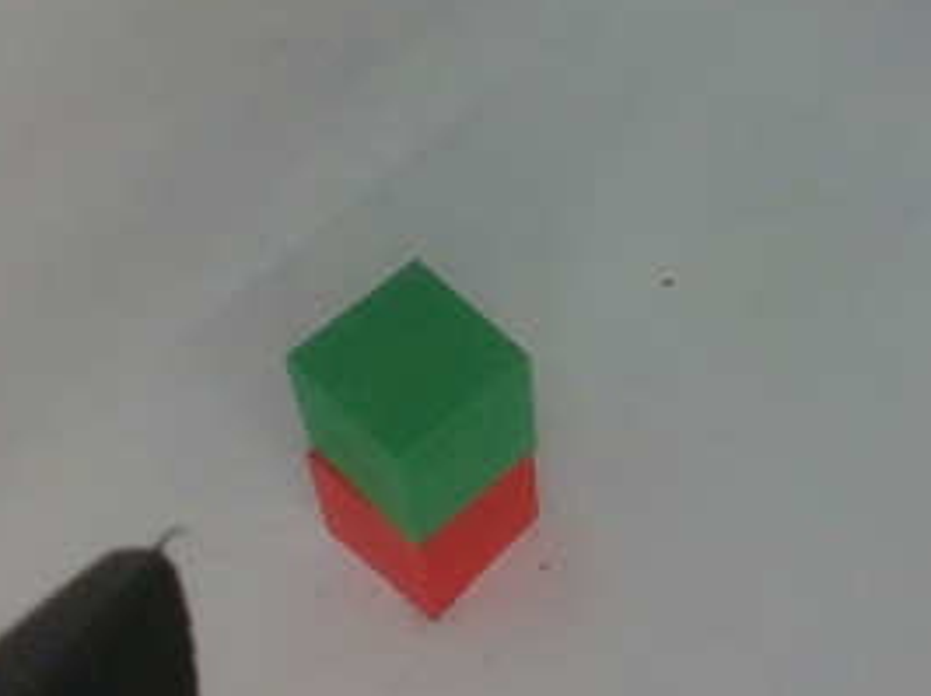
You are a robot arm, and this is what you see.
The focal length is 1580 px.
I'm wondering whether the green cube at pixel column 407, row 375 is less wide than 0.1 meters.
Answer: Yes
